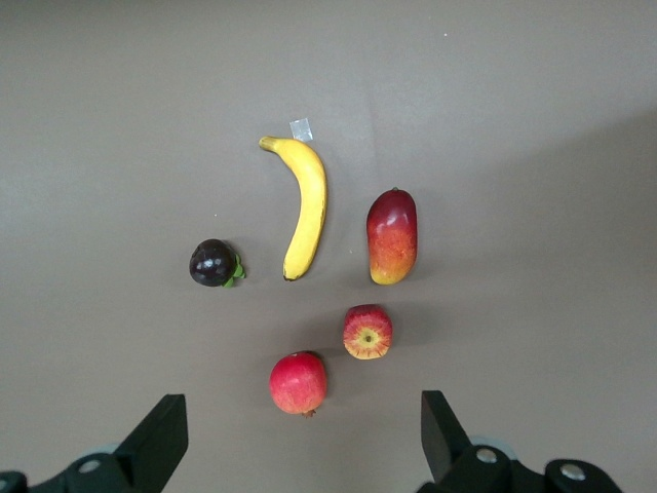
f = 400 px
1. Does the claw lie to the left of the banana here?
no
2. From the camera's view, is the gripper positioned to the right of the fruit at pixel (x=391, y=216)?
no
